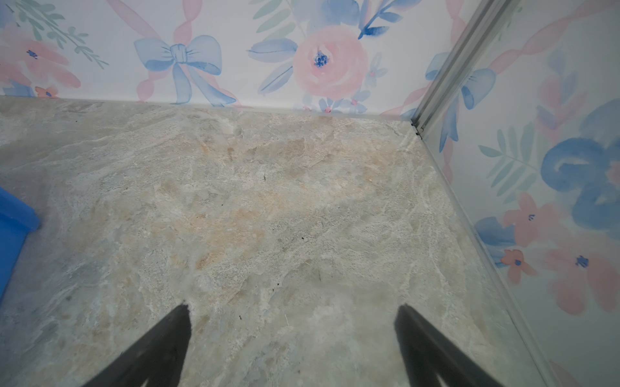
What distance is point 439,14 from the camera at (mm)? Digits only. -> 362
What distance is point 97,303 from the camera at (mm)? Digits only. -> 230
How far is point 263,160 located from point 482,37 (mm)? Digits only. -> 414
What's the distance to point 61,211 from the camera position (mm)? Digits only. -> 281
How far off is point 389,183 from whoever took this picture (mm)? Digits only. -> 363
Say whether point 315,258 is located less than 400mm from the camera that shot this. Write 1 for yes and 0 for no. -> 1
